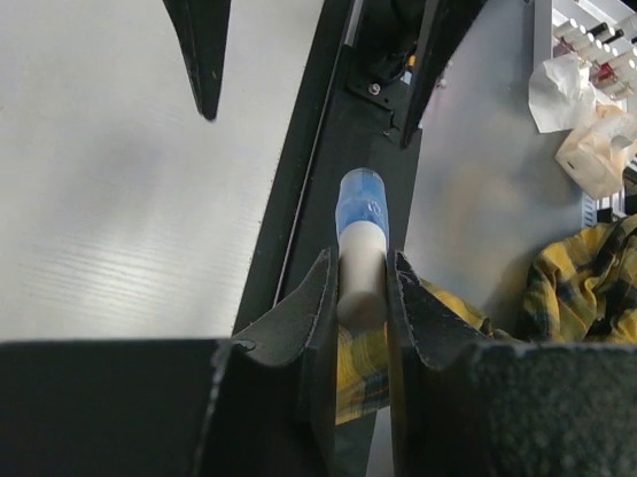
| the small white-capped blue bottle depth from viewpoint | 15.7 cm |
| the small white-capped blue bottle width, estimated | 1.5 cm |
